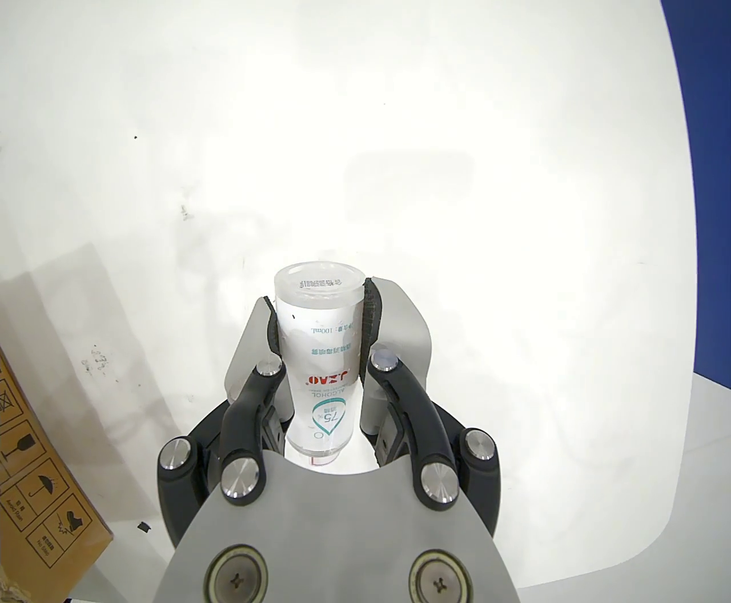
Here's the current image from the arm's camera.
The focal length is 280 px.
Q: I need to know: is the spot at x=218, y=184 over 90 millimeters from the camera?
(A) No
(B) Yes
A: B
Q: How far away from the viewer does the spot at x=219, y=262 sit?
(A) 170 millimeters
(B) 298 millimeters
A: A
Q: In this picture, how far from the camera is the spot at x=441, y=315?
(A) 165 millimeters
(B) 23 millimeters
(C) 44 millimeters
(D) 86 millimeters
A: A
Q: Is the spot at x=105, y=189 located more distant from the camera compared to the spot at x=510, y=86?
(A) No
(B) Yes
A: B
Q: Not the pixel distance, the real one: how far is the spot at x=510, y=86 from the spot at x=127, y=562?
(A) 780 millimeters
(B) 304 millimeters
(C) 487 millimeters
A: C
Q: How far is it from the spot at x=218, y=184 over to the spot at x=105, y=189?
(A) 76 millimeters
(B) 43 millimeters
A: A
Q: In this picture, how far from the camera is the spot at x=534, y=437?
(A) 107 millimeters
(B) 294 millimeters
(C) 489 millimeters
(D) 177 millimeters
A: D
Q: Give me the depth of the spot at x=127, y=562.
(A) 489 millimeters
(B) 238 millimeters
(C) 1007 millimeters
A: B
